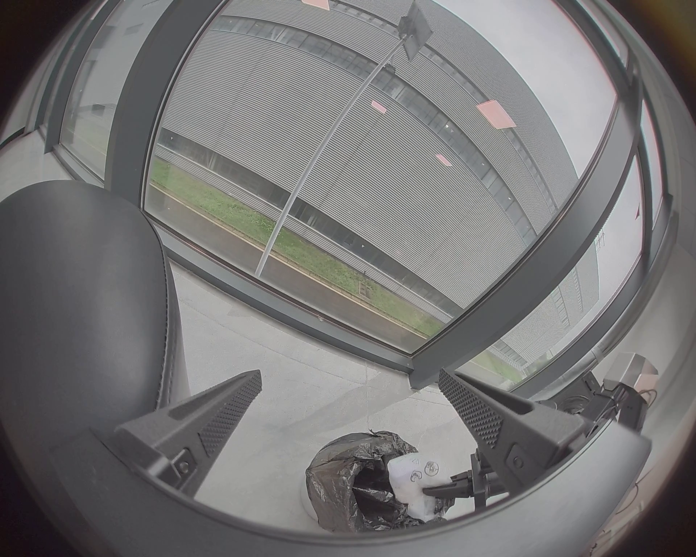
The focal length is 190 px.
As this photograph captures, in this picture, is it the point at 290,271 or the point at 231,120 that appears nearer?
the point at 231,120

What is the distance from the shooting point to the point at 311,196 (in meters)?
0.521

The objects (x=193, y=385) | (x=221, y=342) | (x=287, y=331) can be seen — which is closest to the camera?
(x=193, y=385)

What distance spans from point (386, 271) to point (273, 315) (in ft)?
1.426

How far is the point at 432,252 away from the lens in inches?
23.92

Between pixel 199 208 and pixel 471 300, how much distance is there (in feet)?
3.648

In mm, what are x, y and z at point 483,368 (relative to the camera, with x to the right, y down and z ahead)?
(893, 581, 1001)

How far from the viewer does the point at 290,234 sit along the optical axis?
58.3 cm

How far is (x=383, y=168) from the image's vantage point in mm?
473

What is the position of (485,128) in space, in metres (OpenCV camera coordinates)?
(0.407, -0.445, 0.380)

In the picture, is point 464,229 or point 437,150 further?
point 464,229

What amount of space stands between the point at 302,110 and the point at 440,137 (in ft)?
1.256

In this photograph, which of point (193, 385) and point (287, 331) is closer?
point (193, 385)

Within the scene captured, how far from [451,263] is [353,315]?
1.397 feet

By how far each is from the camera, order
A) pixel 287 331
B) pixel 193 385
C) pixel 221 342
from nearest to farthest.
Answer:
pixel 193 385
pixel 221 342
pixel 287 331

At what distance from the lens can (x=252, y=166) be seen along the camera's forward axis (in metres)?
0.468

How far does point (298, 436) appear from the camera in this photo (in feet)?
1.350

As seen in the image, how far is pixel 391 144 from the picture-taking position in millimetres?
435

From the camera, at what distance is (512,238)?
0.559 meters

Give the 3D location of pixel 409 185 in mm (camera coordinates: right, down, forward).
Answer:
(177, -271, 496)

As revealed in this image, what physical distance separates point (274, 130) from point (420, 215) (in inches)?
19.37

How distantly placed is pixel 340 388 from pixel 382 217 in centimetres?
58.6

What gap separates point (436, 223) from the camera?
0.551 metres
